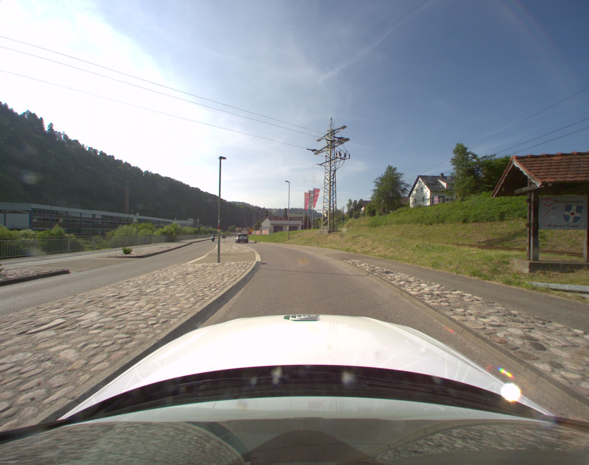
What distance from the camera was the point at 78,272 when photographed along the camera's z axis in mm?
9186

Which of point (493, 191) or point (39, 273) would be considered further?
point (39, 273)

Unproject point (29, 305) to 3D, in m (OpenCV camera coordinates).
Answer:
(-5.79, 1.58, 4.75)

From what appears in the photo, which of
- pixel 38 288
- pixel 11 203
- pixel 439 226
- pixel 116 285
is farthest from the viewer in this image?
pixel 11 203

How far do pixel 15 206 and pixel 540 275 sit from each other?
105558mm

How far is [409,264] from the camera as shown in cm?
895

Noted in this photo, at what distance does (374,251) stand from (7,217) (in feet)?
333

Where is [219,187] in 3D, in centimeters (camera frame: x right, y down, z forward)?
(-370, -202, 1038)

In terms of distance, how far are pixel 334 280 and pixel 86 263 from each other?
1336 cm

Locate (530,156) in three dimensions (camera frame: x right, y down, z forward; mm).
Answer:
(6408, -2032, 6081)

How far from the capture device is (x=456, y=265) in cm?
766

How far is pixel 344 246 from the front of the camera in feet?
56.4

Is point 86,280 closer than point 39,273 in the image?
Yes

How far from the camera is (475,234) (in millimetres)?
23102

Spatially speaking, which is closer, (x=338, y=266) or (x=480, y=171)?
(x=338, y=266)

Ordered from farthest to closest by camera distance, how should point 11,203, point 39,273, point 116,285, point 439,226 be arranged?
point 11,203 → point 439,226 → point 39,273 → point 116,285

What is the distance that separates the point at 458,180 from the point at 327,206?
25.9 m

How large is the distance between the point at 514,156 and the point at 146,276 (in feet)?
37.2

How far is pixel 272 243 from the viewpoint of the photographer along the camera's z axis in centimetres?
2856

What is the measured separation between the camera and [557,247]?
14.8m

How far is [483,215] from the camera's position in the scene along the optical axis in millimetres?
24503

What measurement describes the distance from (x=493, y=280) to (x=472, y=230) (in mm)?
22868

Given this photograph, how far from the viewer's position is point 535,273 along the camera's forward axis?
5637 mm
